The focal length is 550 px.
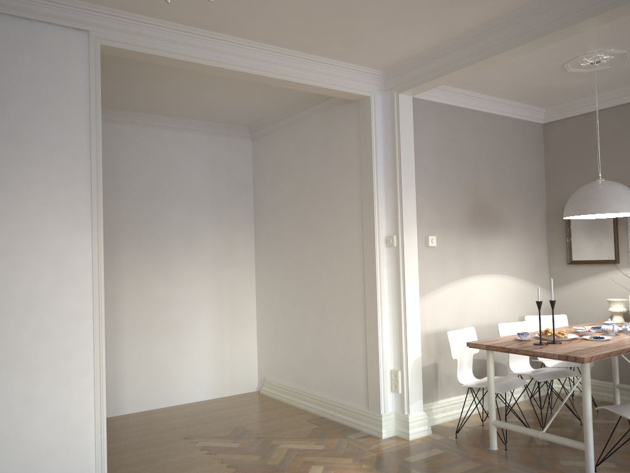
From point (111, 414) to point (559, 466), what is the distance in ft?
12.1

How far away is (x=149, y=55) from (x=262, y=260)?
277 centimetres

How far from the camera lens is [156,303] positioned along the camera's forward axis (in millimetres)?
5209

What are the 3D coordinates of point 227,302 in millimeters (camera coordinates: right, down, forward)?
(-904, 593, 5624)

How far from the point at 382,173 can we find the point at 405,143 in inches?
11.3

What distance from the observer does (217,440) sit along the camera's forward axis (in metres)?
4.18

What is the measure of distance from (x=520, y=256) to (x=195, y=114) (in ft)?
11.2

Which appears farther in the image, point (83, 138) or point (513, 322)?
point (513, 322)

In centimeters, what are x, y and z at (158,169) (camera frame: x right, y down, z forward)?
(-151, -73, 527)

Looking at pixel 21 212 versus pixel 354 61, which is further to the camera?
pixel 354 61

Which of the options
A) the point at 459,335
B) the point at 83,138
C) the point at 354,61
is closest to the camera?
the point at 83,138

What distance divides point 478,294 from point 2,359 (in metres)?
3.68

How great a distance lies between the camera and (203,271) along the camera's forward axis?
5489 mm

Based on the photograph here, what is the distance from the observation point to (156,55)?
328 cm

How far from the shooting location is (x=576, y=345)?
3.57 meters

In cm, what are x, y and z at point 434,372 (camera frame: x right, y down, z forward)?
(98, 105, 449)

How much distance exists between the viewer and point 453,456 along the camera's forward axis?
12.1 ft

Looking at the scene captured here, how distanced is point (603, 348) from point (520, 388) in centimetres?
178

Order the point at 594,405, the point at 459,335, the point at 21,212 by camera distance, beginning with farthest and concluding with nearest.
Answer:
the point at 594,405 > the point at 459,335 > the point at 21,212

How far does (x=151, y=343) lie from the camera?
5166mm

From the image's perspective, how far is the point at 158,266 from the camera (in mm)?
5234

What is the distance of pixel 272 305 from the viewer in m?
5.52

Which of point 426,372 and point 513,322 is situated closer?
point 426,372
